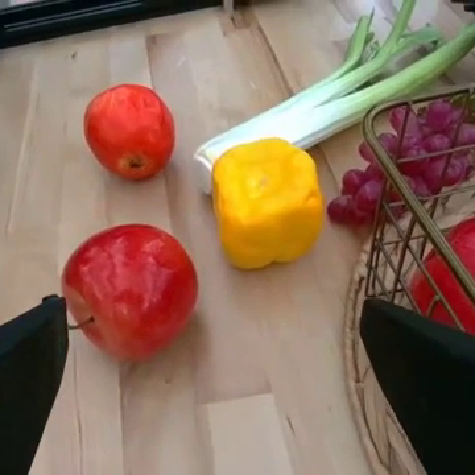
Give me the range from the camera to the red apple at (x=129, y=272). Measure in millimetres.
239 mm
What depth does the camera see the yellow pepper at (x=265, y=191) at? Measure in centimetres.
25.6 cm
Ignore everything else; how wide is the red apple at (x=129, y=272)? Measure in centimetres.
7.4 cm
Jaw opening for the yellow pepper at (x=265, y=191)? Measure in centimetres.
6.4 cm
